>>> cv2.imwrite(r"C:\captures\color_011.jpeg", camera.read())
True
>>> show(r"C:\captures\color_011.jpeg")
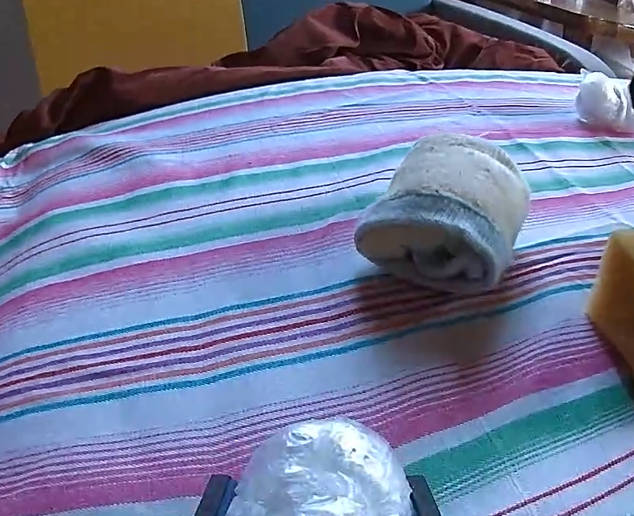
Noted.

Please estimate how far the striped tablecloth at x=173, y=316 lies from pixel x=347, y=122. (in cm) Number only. 19.4
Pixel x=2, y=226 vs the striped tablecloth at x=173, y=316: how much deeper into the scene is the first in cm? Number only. 8.2
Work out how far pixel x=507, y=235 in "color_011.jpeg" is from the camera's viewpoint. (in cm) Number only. 16.7
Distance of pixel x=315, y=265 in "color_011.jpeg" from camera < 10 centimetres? nope
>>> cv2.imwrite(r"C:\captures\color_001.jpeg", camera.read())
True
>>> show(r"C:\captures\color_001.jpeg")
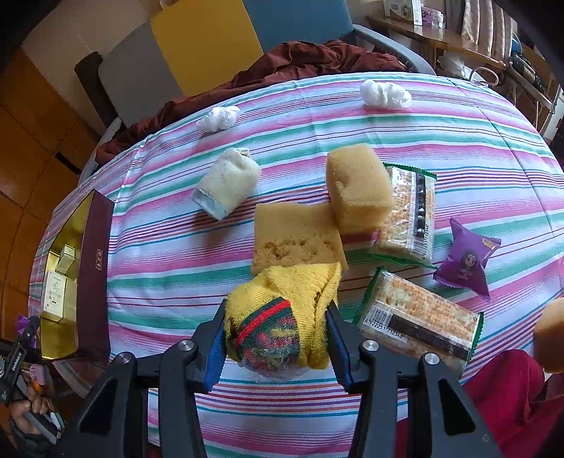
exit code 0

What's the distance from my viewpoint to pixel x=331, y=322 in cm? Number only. 9.2
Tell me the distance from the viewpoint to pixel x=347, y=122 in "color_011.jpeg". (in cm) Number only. 31.8
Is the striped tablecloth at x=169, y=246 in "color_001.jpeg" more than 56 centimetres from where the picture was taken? nope
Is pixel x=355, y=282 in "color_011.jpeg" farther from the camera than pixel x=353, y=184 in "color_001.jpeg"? yep
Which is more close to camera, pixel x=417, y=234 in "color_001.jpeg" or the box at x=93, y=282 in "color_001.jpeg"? pixel x=417, y=234 in "color_001.jpeg"
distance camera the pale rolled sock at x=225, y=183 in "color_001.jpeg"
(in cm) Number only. 19.4
